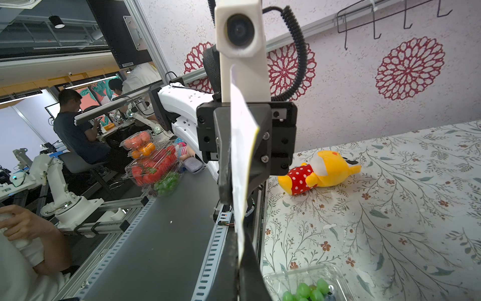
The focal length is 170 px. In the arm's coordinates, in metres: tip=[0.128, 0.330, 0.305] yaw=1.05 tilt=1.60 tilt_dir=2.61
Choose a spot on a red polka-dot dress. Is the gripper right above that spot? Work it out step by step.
Red polka-dot dress: pixel (301, 180)
Going straight down, the gripper lands: below the picture
Offset right in the picture ≈ 0.103 m
Offset up in the picture ≈ 0.309 m
Picture right, in the arm's axes = (cos(yaw), sin(yaw)) = (cos(1.05), sin(1.05)) = (0.498, 0.867)
Picture up, in the arm's axes = (-sin(yaw), cos(yaw)) = (-0.867, 0.498)
Move = offset right * picture right + offset up * picture up = 0.103 * (0.498, 0.867) + 0.309 * (-0.867, 0.498) = (-0.217, 0.243) m
Target = tip + move = (0.128, 0.330) + (-0.217, 0.243) = (-0.089, 0.573) m
Distance to move = sqrt((-0.217)^2 + 0.243^2) = 0.326 m
Lined up (within 0.02 m)? 0.326 >= 0.02, so no
